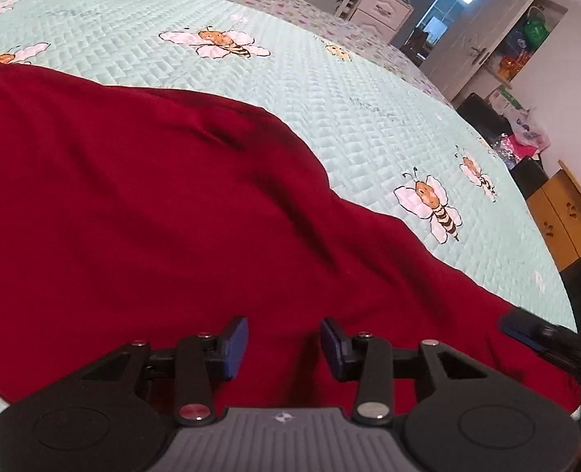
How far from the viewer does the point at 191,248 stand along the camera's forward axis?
0.523 ft

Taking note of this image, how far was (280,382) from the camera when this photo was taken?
135 millimetres

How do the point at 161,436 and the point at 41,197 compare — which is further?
the point at 41,197

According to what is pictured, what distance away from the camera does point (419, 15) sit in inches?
97.08

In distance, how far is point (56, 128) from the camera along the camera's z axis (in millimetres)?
156

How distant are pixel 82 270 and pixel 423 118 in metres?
0.683

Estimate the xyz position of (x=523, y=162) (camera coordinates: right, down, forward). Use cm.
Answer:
(108.0, -35.4, 107.4)

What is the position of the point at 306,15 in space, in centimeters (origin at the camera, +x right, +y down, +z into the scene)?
(6.1, -78.4, 86.9)

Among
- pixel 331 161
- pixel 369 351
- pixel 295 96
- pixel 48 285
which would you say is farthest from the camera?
pixel 295 96

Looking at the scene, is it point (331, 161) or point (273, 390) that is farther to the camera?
point (331, 161)

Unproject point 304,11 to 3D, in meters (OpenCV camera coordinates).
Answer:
(0.058, -0.857, 0.924)

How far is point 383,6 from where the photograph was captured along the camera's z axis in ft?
5.628

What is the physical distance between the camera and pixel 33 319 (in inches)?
3.93

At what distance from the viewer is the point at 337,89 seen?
45.0 cm

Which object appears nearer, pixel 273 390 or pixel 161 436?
pixel 161 436

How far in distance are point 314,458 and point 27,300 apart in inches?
5.63

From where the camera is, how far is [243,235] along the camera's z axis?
0.581ft

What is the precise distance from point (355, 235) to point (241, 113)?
0.125m

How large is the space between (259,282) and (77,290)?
3.87 inches

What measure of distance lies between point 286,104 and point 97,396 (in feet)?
1.111

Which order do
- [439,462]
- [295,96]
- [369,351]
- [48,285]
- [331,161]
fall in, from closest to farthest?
[439,462] → [369,351] → [48,285] → [331,161] → [295,96]

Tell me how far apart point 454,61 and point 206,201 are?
303.3 cm

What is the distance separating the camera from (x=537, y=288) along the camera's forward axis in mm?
410
